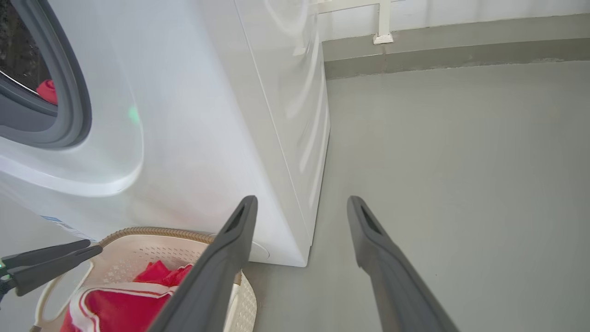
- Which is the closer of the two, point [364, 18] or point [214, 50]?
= point [214, 50]
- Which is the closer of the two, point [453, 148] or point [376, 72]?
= point [453, 148]
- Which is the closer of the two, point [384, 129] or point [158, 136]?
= point [158, 136]
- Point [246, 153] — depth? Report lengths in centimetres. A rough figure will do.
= 20
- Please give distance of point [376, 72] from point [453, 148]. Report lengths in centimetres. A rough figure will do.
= 44
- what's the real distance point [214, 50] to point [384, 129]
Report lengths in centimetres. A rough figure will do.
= 57
